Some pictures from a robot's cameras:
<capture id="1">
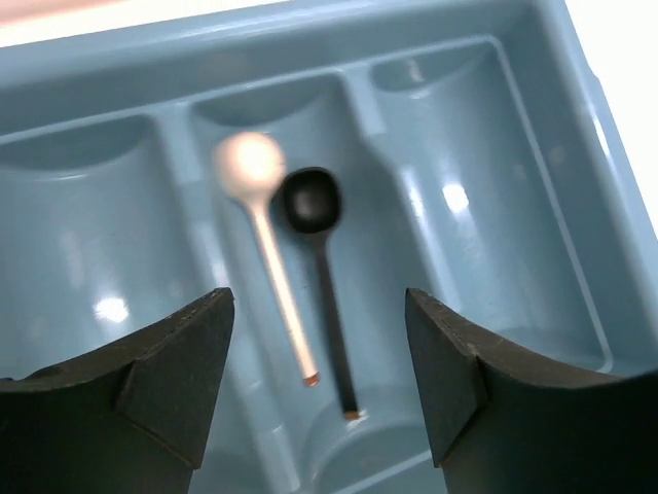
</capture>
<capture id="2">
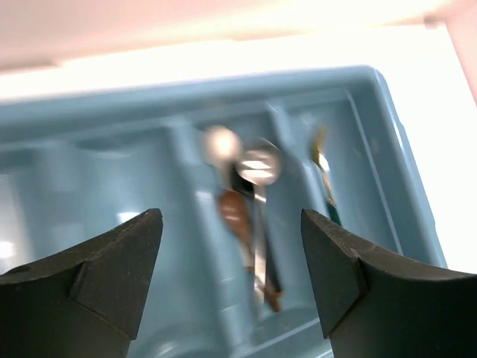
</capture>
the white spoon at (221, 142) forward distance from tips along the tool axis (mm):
170
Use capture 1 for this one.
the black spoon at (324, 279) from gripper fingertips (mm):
120
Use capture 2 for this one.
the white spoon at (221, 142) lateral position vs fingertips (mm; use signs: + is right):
-16
